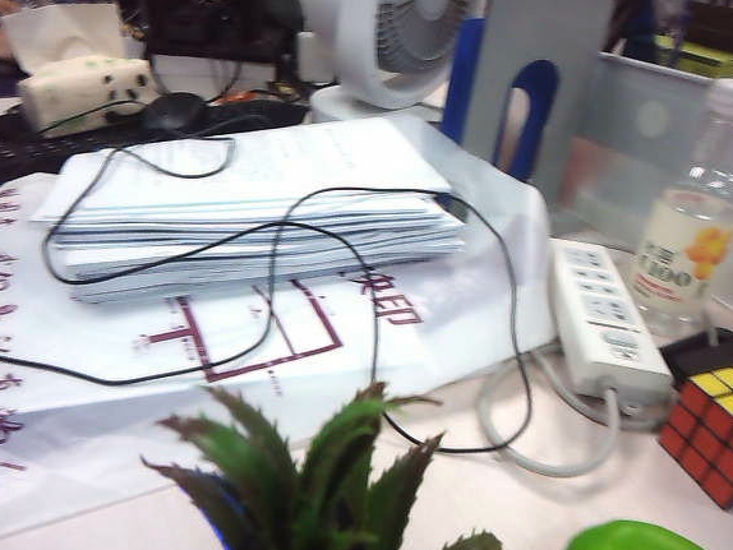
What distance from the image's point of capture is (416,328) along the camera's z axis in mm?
420

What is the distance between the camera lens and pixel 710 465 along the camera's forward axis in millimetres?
350

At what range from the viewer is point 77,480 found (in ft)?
1.05

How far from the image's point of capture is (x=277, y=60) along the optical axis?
936mm

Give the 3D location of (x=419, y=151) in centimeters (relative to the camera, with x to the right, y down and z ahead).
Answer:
(5.4, -12.7, 59.5)

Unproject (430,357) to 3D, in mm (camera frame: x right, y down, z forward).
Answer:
(44, 57, 399)

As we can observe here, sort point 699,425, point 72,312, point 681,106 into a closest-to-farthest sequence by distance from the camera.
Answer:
point 699,425
point 72,312
point 681,106

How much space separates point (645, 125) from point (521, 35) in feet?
0.50

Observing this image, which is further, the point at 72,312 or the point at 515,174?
the point at 515,174

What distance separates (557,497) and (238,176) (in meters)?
0.34

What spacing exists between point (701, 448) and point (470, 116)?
0.35 metres

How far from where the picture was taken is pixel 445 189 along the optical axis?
0.50 m

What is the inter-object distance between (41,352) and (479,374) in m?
0.29

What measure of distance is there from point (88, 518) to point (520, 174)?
1.714 feet

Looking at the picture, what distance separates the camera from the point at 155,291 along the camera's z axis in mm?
418

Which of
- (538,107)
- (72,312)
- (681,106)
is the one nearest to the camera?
(72,312)

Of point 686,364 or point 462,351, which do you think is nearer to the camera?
point 462,351

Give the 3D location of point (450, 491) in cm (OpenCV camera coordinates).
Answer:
(4.9, 12.7, 33.9)

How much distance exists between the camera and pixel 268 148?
1.816ft

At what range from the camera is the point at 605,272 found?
0.50 metres

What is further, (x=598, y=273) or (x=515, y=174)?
(x=515, y=174)

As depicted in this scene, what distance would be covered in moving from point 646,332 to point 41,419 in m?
0.40

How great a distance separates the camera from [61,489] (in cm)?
31.6
